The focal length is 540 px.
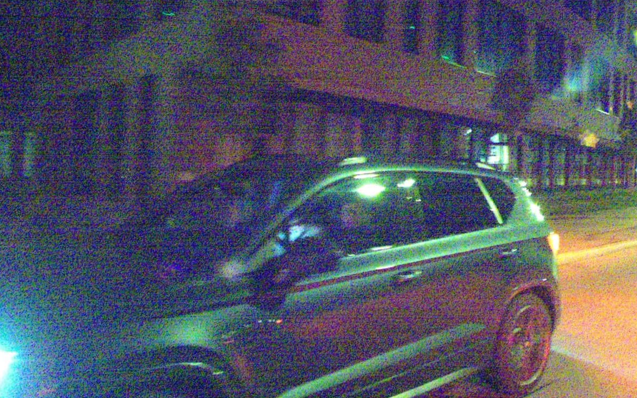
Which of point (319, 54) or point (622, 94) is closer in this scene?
point (319, 54)

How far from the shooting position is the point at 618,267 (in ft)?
27.4

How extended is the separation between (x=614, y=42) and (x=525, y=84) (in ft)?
57.1

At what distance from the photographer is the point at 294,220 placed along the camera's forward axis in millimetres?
4130

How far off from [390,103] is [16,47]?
172 ft

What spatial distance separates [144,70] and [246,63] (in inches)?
249

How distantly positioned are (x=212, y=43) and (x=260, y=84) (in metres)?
1.15

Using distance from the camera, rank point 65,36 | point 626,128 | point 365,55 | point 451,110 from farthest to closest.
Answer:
point 626,128, point 65,36, point 451,110, point 365,55

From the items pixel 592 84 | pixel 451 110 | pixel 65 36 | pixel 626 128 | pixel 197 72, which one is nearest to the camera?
pixel 197 72

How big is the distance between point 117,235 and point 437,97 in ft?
52.0

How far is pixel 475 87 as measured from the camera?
63.2 feet

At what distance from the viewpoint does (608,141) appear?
112 feet

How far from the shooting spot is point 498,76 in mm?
16755

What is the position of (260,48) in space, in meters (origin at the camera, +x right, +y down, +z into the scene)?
(-1.10, -2.80, 10.46)

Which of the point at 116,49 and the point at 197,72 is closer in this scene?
the point at 197,72

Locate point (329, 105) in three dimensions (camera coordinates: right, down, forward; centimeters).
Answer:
(37, -292, 1737)

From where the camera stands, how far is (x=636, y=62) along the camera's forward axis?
33.4 metres

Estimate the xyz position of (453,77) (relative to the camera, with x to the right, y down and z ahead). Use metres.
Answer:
(4.72, -4.09, 18.35)

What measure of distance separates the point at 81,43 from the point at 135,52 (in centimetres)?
642

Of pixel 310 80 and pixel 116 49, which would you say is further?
pixel 116 49

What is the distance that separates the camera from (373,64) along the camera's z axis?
51.9 feet

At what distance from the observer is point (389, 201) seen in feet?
11.1

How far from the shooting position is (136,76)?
16316mm
